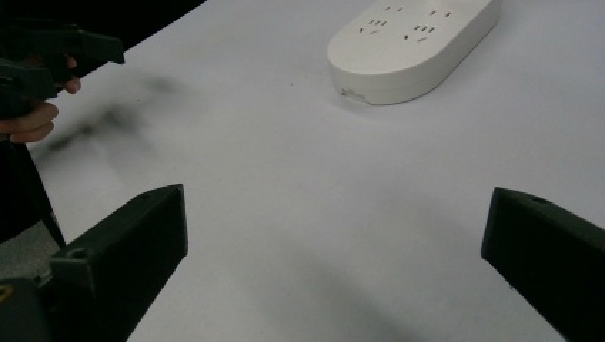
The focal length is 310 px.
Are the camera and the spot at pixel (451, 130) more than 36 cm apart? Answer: No.
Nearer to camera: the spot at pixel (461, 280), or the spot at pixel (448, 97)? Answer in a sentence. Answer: The spot at pixel (461, 280) sits closer.
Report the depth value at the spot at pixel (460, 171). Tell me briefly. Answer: Depth: 18.5 cm.
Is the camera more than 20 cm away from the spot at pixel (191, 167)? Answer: Yes.
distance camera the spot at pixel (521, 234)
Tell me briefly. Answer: About 7.6 cm from the camera.
